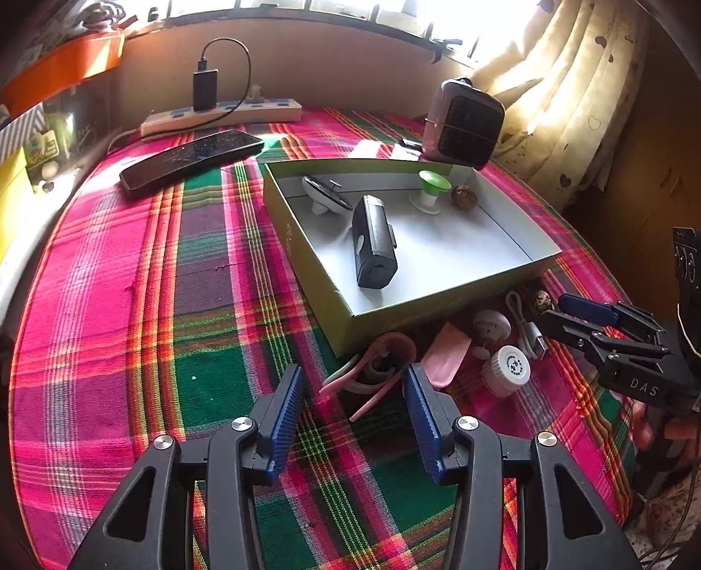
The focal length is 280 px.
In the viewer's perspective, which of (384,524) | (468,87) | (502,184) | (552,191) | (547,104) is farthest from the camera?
(552,191)

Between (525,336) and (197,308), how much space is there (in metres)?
0.210

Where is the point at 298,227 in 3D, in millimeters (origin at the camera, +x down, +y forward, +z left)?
(-30, 140, 27)

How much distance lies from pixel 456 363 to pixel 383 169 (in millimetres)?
189

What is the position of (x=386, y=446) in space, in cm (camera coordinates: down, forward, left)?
(7.5, 11.2, -1.7)

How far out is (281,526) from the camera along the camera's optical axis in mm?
78

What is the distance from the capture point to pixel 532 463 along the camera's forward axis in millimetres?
49

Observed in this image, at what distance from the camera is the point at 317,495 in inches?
3.58

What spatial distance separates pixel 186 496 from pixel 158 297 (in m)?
0.120

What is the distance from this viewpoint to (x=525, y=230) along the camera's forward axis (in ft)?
0.808

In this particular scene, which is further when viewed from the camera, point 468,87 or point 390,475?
point 468,87

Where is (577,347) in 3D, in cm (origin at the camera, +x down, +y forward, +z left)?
(3.8, 13.2, -14.9)

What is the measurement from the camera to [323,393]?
114 millimetres

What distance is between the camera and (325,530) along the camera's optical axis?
0.080 meters

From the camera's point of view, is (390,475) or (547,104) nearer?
(390,475)

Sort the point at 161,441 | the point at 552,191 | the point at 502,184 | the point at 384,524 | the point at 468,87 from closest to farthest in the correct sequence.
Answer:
the point at 161,441 → the point at 384,524 → the point at 468,87 → the point at 502,184 → the point at 552,191

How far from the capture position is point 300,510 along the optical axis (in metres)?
0.085

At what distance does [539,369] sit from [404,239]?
0.477 ft

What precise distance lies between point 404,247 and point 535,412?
0.503ft

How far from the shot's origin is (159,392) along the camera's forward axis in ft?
0.335

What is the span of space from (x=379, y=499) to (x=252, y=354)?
93mm

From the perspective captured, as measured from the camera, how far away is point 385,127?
0.454 metres

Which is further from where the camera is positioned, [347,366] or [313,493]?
[347,366]
